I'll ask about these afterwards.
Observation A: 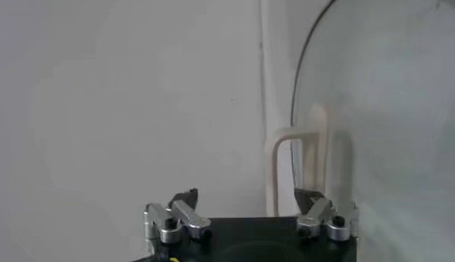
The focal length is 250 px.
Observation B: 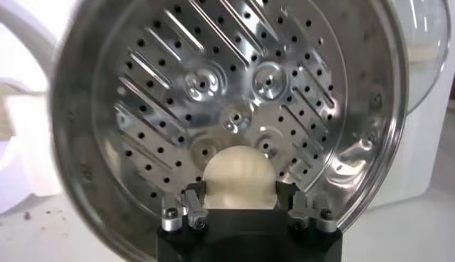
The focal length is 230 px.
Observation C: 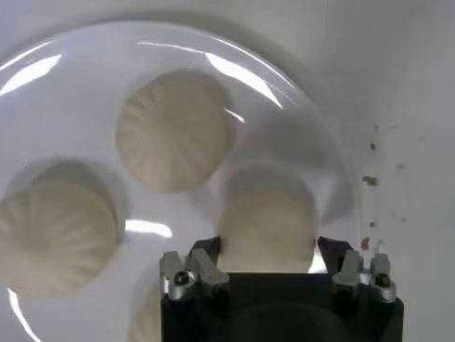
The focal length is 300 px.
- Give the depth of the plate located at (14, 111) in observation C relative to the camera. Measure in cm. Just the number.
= 22.5
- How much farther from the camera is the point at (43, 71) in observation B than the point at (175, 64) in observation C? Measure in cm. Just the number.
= 7.0
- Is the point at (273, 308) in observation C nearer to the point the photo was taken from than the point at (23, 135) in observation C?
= yep
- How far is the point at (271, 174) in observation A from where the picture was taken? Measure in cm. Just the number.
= 23.5
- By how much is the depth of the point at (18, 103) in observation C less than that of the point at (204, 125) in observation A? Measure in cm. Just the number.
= 32.0
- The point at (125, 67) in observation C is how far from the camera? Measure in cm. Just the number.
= 22.8
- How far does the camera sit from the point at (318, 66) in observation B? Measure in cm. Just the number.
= 26.2
